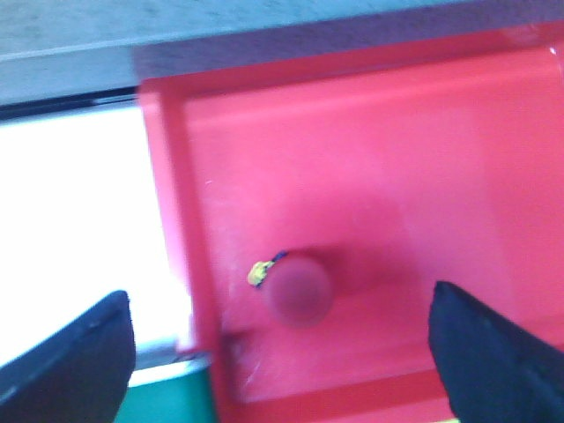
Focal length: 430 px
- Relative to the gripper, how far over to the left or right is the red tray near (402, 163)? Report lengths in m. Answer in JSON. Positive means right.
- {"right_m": 0.090}
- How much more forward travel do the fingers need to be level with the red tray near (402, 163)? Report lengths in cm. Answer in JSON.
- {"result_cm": 21.1}
